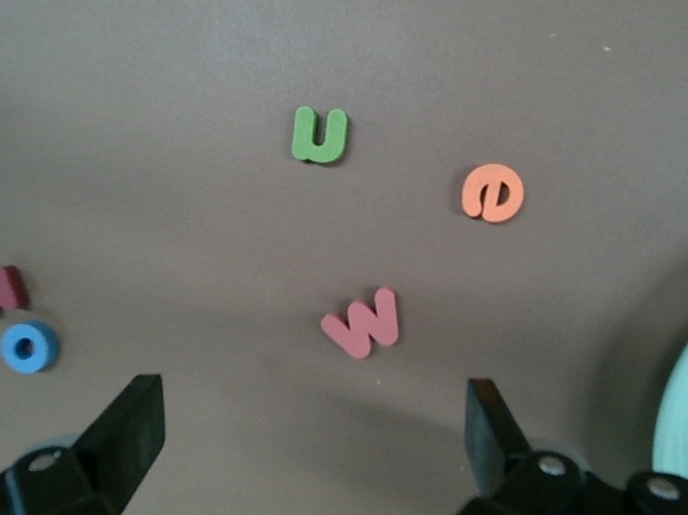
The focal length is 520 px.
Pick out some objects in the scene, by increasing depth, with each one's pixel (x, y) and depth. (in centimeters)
1. green letter u: [333, 146]; 23.2 cm
2. pink letter w: [354, 335]; 23.7 cm
3. blue letter o: [28, 347]; 26.0 cm

